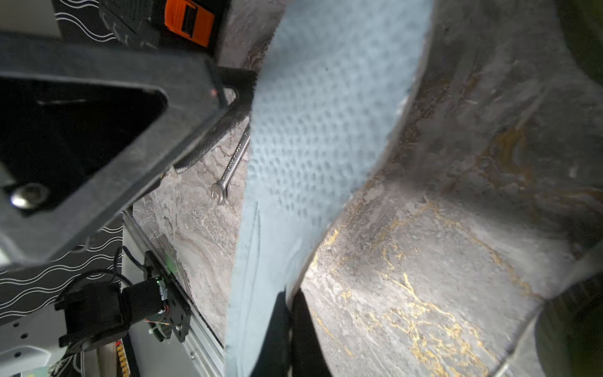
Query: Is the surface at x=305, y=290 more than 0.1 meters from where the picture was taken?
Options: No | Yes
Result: Yes
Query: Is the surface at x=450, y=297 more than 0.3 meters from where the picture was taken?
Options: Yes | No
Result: No
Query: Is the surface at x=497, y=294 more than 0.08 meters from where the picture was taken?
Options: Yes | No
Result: Yes
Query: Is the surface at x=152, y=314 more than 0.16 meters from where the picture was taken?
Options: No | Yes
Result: Yes
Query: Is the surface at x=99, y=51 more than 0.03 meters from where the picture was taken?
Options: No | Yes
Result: Yes
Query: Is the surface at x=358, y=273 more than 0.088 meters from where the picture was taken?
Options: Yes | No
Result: Yes
